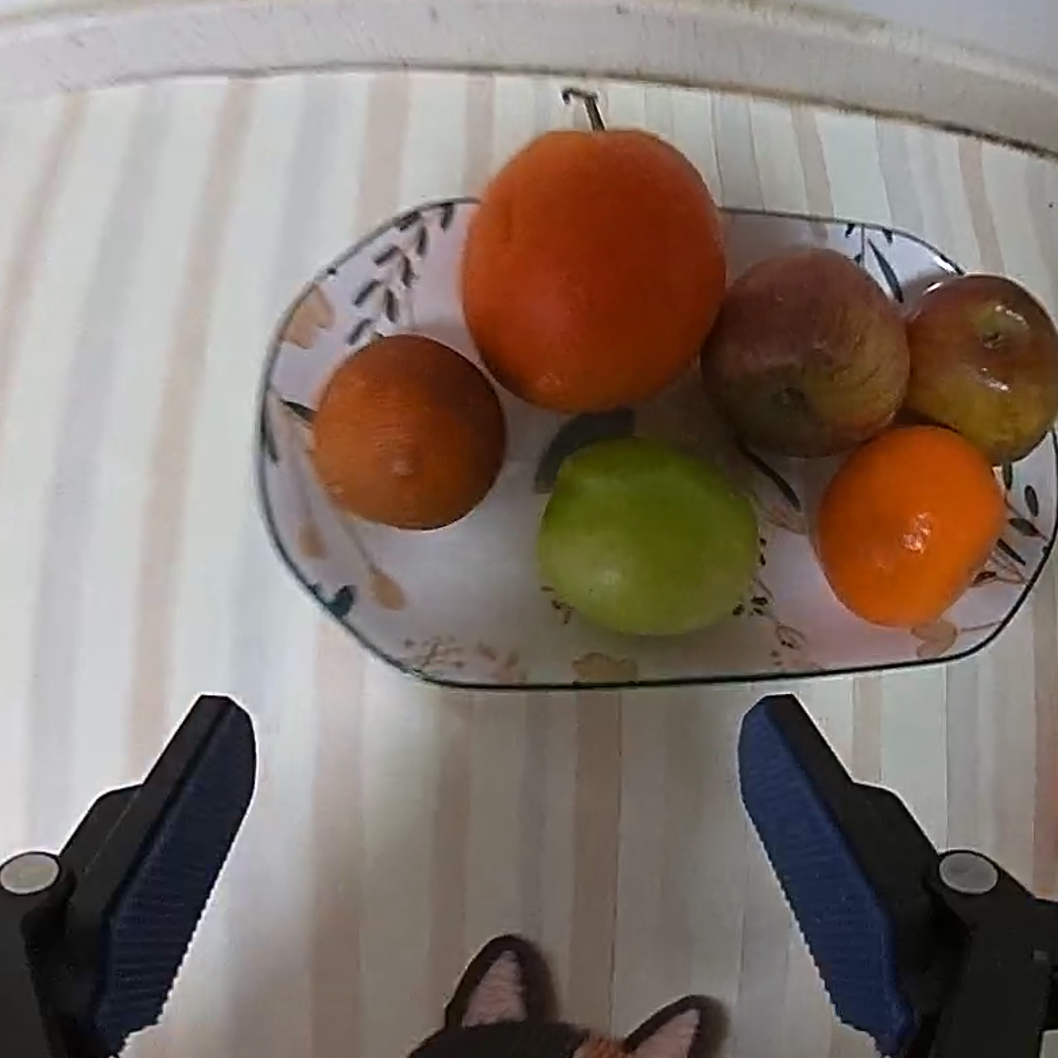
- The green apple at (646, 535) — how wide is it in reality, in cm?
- About 6.3 cm.
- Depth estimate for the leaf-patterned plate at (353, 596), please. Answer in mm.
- Around 238 mm.
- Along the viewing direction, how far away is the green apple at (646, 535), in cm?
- Approximately 20.9 cm.
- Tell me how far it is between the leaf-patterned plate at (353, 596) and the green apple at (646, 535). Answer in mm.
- I'd say 87 mm.
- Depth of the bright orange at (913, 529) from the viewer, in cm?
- About 21.2 cm from the camera.
